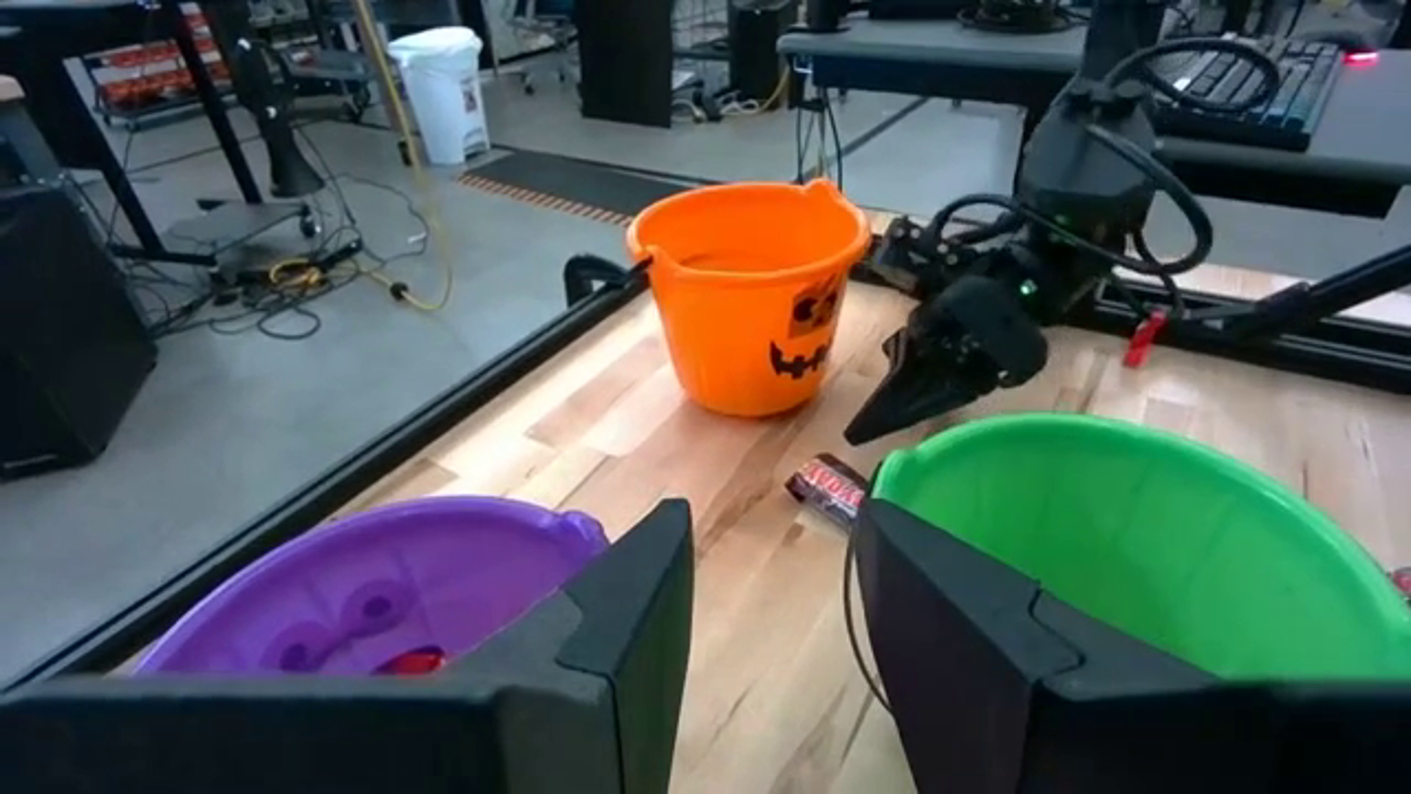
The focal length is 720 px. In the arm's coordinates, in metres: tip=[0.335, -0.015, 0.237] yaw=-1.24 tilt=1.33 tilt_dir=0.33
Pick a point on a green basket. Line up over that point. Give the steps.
Green basket: pixel (1149, 528)
Spot straight below the gripper: below the image
Error right in the image ≈ 0.184 m
Error up in the image ≈ 0.150 m
Image right, in the arm's axes = (cos(yaw), sin(yaw)) = (cos(-1.24), sin(-1.24)) = (0.325, -0.946)
Image up, in the arm's axes = (-sin(yaw), cos(yaw)) = (0.946, 0.325)
Move = error right · image right + error up · image up = 0.184 · (0.325, -0.946) + 0.150 · (0.946, 0.325) = (0.202, -0.125) m
Target = tip + move = (0.335, -0.015) + (0.202, -0.125) = (0.537, -0.140) m
Length of the move = √(0.202² + (-0.125)²) = 0.238 m
Lined up to begin with (within 0.02 m)? 0.238 ≥ 0.02, so no
